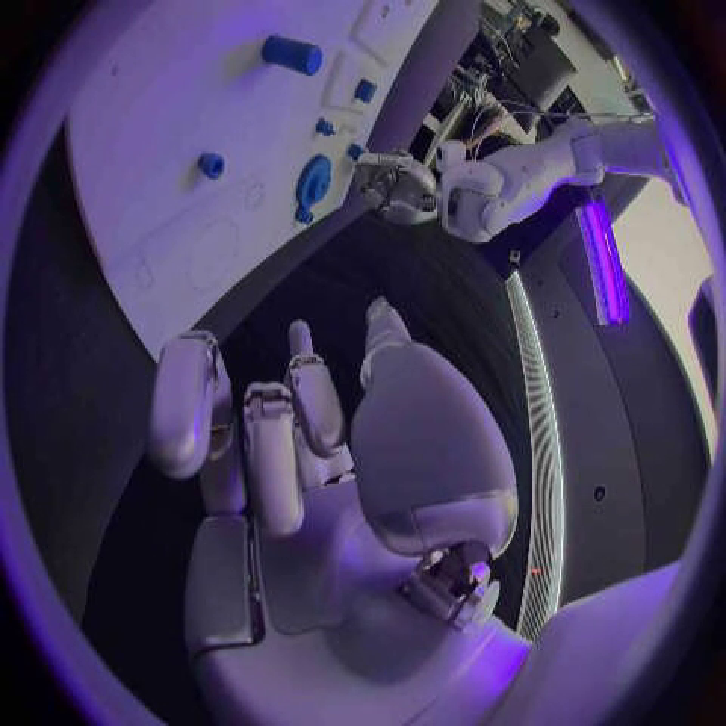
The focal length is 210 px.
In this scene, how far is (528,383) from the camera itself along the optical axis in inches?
51.48

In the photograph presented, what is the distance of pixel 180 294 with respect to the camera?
0.142 metres

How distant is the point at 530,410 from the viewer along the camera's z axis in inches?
47.32

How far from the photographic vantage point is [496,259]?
2.012m

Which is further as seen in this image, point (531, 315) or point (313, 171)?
point (531, 315)

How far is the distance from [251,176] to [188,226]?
2.77 inches

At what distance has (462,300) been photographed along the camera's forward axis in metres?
1.258

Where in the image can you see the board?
(168, 227)

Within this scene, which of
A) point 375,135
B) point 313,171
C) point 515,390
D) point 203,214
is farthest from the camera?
point 515,390

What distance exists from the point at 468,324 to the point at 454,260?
548mm

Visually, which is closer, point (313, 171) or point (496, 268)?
point (313, 171)

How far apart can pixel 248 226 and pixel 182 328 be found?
0.372 feet

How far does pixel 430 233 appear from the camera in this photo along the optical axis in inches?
56.27

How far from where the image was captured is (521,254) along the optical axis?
72.12 inches

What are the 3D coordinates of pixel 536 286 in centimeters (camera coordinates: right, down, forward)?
(186.6, -63.5, 157.1)

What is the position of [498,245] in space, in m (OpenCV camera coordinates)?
(1.670, -1.106, 1.909)

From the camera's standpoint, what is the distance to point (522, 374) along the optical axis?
138.5cm

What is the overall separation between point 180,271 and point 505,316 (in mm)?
2177
